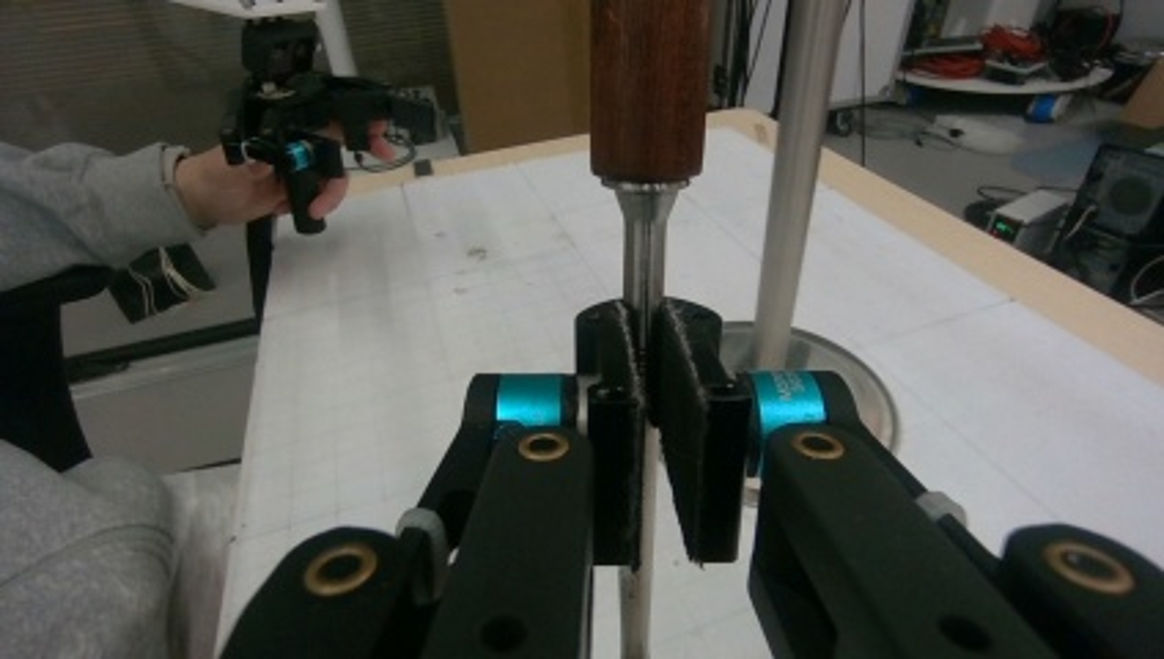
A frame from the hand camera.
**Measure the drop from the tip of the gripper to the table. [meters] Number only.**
0.175

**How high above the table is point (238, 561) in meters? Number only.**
0.000

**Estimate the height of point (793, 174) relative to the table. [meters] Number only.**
0.141

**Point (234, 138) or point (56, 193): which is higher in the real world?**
point (234, 138)

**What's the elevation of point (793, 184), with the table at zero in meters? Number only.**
0.137

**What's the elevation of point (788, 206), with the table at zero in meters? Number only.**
0.126

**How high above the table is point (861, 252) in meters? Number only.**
0.000

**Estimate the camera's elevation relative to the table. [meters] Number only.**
0.249

